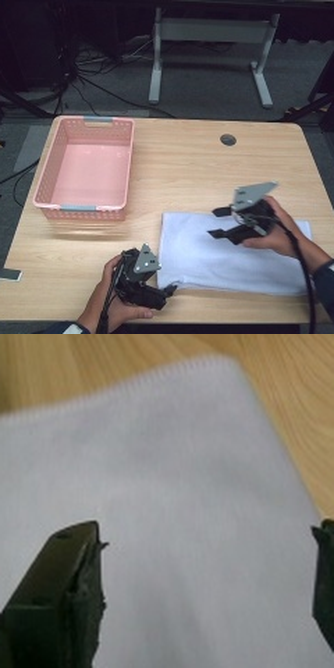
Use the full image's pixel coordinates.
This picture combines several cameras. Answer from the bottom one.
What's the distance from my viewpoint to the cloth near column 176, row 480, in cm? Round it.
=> approx. 21 cm
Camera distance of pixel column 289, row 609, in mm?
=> approx. 182 mm
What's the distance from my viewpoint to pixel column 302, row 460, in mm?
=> approx. 220 mm
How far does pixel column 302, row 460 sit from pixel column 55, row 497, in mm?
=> approx. 112 mm
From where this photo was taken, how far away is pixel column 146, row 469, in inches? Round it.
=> approx. 8 in
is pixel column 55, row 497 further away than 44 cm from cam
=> no
